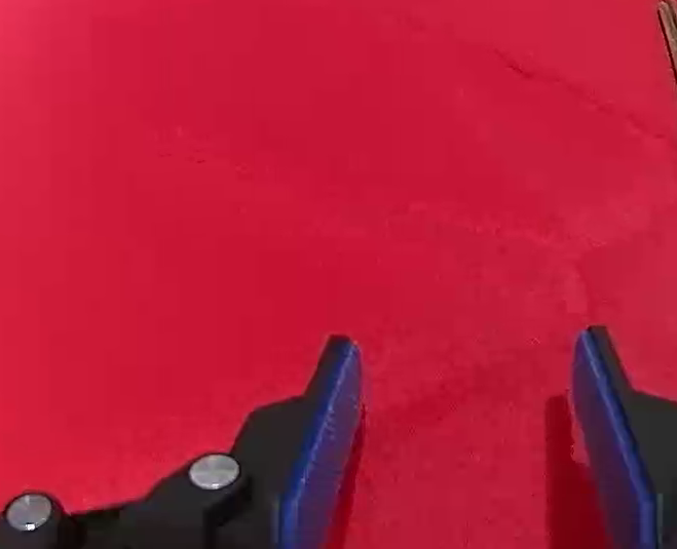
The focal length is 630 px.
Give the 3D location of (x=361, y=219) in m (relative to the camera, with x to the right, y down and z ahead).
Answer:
(0.007, -0.016, 0.188)

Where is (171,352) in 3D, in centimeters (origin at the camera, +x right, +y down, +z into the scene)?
(-4.6, 2.1, 16.7)

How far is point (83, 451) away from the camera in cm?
15.1

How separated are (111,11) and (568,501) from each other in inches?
11.97

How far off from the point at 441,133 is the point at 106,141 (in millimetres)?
127

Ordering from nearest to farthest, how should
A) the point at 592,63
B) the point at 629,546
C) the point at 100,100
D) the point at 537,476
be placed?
1. the point at 629,546
2. the point at 537,476
3. the point at 592,63
4. the point at 100,100

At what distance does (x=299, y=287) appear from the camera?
175 mm

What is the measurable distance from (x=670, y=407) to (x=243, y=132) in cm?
17.4

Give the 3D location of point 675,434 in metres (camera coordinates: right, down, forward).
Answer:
(0.047, 0.024, 0.079)

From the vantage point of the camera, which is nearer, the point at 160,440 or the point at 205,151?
the point at 160,440

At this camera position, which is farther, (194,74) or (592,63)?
(194,74)

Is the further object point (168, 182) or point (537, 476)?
point (168, 182)

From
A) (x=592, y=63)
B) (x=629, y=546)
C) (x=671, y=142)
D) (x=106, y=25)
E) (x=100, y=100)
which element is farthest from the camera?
(x=106, y=25)

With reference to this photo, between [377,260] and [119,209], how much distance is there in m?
0.091

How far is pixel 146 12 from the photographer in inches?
11.46

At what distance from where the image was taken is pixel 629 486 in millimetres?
74

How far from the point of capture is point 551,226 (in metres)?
0.176

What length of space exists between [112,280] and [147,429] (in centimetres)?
5.2

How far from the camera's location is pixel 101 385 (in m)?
0.163

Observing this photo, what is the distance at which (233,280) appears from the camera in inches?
7.05

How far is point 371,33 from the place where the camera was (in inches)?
9.93

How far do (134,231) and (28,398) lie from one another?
0.064 metres

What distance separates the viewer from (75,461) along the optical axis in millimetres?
150
